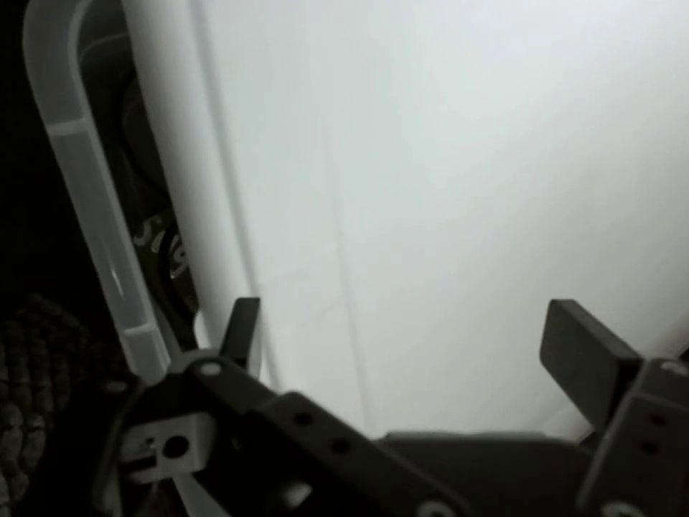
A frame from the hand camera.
(1) How far away from the viewer does pixel (x=357, y=439) sit in centimeters? A rough figure will do.
Solution: 9 cm.
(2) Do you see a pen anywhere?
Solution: Nope.
